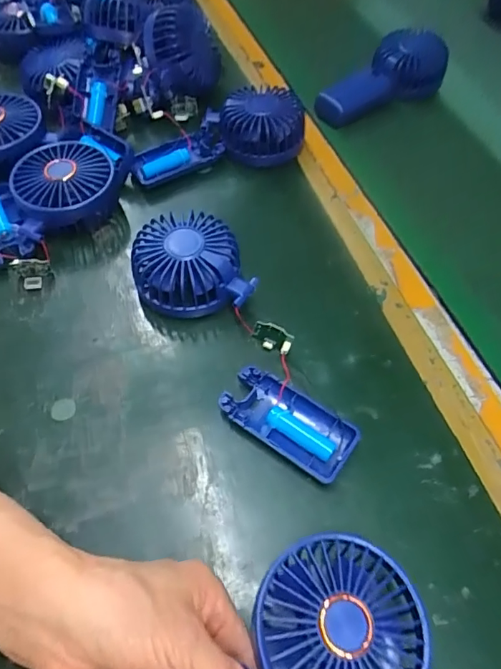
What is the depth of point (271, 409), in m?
0.33
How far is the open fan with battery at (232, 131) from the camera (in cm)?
46.8
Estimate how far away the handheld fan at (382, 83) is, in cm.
54.5
